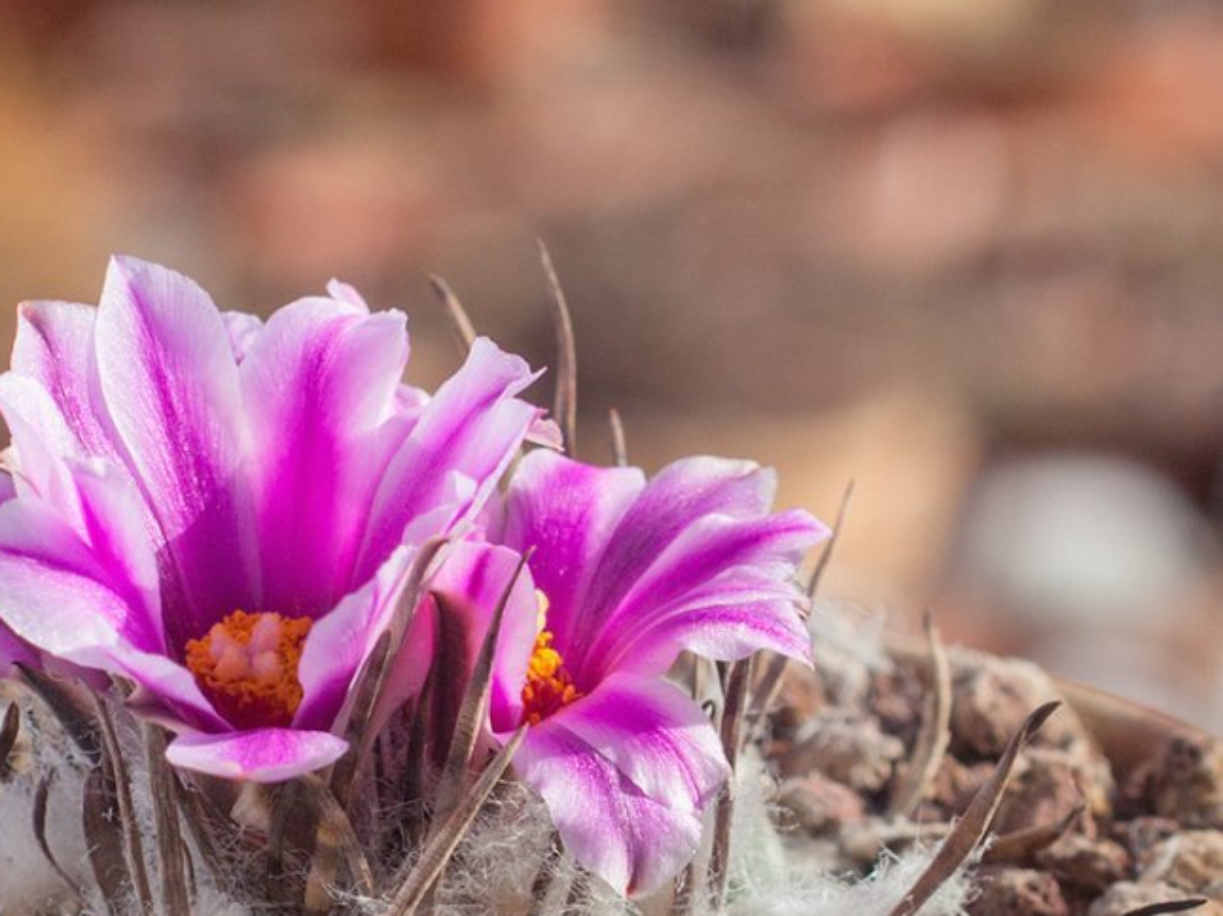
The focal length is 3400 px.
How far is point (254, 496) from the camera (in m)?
0.150
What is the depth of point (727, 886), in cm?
15.4
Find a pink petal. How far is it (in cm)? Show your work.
Position in the image: (182, 436)
Edge pixels: (141, 262), (220, 617)
Span in the image = √((220 − 141)² + (617 − 262)²) = 364 px
Real span ≈ 1.6 cm
Depth = focal length × real span / span in the image = 3400 × 1.6 / 364 = 14.9 cm
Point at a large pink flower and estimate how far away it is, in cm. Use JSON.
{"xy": [220, 502], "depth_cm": 15.0}
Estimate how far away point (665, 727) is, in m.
0.141
